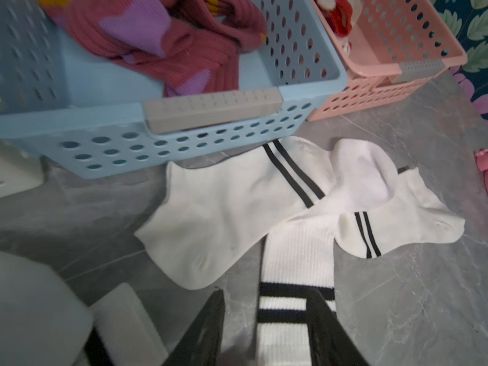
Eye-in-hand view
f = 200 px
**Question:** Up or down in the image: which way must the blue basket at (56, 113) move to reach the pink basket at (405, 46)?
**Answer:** Up.

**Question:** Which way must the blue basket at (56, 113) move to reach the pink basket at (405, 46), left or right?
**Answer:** Right.

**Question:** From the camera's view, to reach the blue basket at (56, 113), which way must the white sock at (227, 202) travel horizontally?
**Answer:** Left.

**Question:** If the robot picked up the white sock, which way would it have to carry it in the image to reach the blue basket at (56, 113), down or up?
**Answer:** Up.

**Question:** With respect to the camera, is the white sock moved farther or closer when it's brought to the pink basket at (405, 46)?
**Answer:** Farther.

